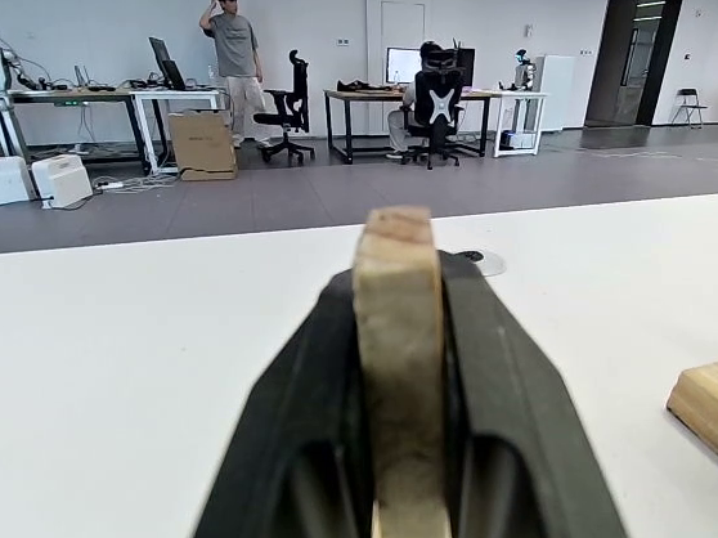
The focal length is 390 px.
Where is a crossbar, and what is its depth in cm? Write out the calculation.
Position in the image: (396, 312)
Endpoints: (365, 377), (442, 372)
Size in the image = √((442 − 365)² + (377 − 372)²) = 77 px
Actual size ≈ 1.2 cm
Distance from the camera = focal length × actual size / size in the image = 390 × 1.2 / 77 = 6.1 cm
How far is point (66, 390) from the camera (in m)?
0.221
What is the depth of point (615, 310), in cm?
30.0
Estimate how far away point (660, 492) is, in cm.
17.0
